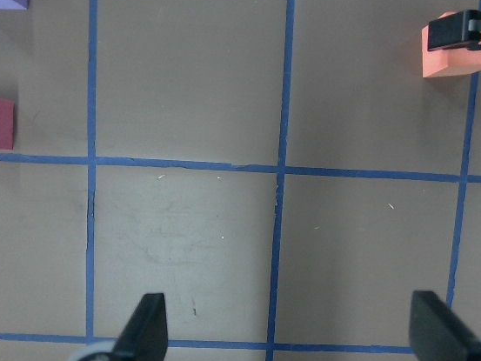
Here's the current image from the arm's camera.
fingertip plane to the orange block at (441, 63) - 34.8 cm
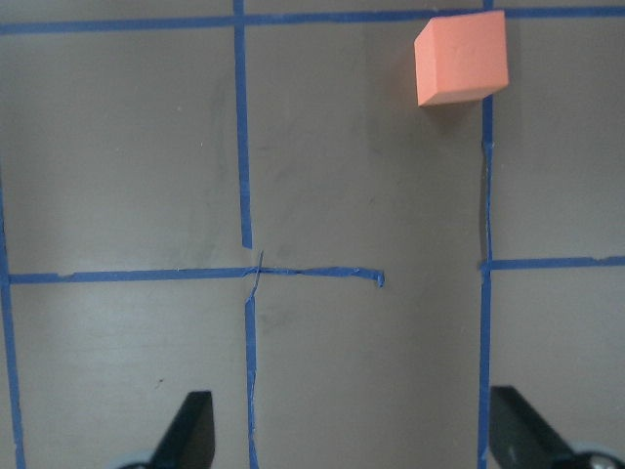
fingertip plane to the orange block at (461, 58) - 23.3 cm
